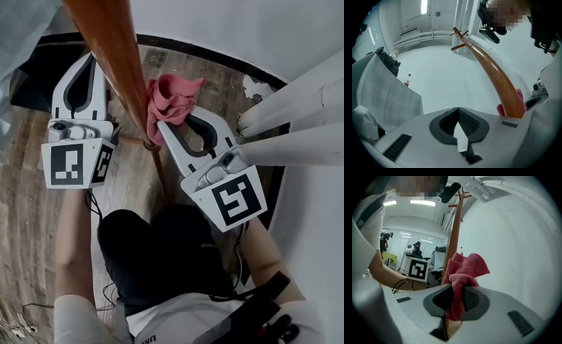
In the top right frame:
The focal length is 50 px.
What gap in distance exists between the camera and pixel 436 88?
510 millimetres

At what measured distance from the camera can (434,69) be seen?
64.5 centimetres

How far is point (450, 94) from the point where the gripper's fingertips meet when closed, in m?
0.411

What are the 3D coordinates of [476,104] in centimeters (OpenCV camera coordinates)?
(20.7, 22.4, 49.5)

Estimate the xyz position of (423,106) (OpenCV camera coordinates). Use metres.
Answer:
(-0.332, 0.209, 0.391)

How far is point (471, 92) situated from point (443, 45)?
155.5 centimetres

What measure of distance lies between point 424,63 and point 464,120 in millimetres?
914

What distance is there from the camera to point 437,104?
433 millimetres

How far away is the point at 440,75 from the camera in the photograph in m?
0.614

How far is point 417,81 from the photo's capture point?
0.496 metres

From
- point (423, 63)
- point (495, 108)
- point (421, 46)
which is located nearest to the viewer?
point (495, 108)

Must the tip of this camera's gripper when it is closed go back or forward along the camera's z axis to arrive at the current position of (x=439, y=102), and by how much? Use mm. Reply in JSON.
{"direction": "forward", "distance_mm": 334}

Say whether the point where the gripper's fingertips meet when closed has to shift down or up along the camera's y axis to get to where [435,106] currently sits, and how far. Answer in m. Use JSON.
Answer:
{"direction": "down", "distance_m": 0.156}

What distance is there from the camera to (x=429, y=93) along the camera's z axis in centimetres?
46.4

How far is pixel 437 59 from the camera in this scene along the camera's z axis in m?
0.785

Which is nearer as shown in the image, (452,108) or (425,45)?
(452,108)

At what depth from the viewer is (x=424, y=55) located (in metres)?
0.816

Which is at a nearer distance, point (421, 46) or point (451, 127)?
point (451, 127)

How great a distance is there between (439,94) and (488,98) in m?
0.595

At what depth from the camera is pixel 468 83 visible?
62.3 cm

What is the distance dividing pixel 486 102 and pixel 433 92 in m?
0.625

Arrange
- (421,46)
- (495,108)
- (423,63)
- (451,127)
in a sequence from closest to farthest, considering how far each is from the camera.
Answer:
(451,127), (495,108), (423,63), (421,46)

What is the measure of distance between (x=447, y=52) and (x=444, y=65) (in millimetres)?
476

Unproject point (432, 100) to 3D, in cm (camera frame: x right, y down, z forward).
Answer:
(-25.0, 15.9, 43.8)

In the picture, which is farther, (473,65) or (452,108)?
(473,65)

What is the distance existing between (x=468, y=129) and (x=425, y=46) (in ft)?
6.028

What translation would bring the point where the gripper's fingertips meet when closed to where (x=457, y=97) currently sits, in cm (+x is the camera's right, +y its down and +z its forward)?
(-1.3, 8.2, 39.6)
